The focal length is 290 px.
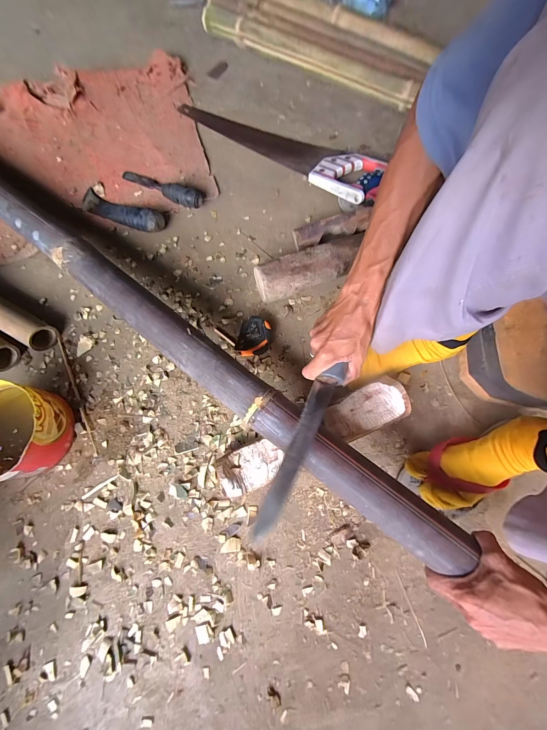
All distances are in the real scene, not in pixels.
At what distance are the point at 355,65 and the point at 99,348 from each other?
790 mm

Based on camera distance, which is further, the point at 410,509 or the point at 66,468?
the point at 66,468

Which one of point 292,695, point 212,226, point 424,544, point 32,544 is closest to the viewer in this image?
point 424,544

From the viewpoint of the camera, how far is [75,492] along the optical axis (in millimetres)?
473

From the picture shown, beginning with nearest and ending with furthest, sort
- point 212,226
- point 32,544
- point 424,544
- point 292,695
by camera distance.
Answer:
point 424,544 < point 292,695 < point 32,544 < point 212,226

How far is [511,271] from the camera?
0.758 feet

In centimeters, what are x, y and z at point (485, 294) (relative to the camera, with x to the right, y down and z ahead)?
(19.5, -6.6, 27.8)

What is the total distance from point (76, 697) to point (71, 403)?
415mm

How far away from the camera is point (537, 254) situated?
0.20m

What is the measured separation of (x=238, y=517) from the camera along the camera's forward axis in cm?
46.6

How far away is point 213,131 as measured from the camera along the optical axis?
0.66 meters

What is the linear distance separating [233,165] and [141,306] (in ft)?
1.31

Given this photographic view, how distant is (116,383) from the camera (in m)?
0.52

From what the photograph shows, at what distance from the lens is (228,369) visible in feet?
1.38

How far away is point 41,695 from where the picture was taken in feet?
1.30

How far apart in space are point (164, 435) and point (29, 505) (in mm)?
238

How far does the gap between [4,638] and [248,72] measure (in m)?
1.17

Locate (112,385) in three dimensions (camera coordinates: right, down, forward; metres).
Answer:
(-0.294, 0.037, 0.523)

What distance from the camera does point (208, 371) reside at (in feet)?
1.38

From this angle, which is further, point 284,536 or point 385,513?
point 284,536

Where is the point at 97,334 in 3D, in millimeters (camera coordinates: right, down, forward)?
(-335, -57, 545)

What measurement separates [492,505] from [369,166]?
65.7 cm

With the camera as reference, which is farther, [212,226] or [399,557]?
[212,226]
